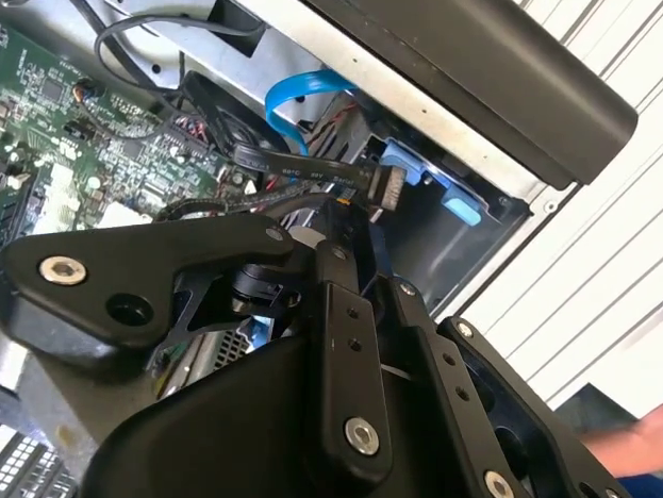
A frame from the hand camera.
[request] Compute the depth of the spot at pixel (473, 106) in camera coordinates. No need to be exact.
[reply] around 14cm
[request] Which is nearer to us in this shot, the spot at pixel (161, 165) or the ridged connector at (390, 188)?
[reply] the ridged connector at (390, 188)
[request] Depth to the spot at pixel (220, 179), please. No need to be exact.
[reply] around 30cm
